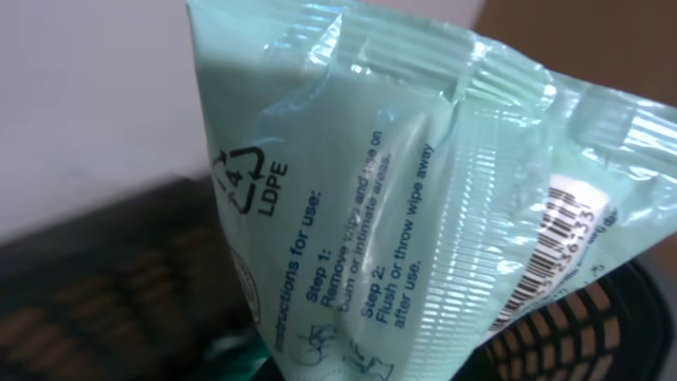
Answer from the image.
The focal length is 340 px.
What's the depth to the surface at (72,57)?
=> Around 330 mm
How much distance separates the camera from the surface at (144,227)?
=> Around 234 mm
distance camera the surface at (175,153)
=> Around 497 mm
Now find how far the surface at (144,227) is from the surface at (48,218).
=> Around 294 mm
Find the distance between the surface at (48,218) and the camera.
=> Around 420 mm
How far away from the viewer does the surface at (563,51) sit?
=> Around 687 mm
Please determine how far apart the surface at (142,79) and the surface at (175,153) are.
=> Around 130 mm
